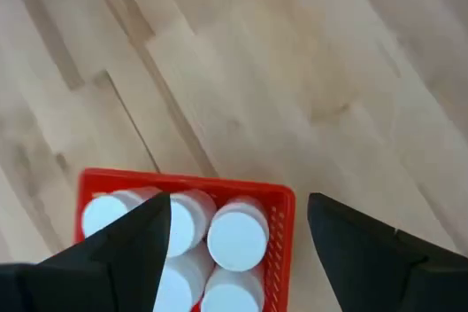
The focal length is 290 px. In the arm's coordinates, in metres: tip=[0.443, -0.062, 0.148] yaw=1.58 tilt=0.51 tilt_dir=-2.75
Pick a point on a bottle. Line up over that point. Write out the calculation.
Bottle: pixel (239, 231)
Where the gripper would land: (257, 198)
Offset right in the image ≈ -0.009 m
Offset up in the image ≈ -0.018 m
Image right, in the arm's axes = (cos(yaw), sin(yaw)) = (cos(1.58), sin(1.58)) = (-0.009, 1.000)
Image up, in the arm's axes = (-sin(yaw), cos(yaw)) = (-1.000, -0.009)
Move = offset right × image right + offset up × image up = -0.009 × (-0.009, 1.000) + (-0.018) × (-1.000, -0.009) = (0.018, -0.009) m
New position = tip + move = (0.443, -0.062) + (0.018, -0.009) = (0.461, -0.071) m
Distance to move = √(0.018² + (-0.009)²) = 0.02012 m
Lined up to begin with (within 0.02 m)? 0.02012 ≥ 0.02, so no
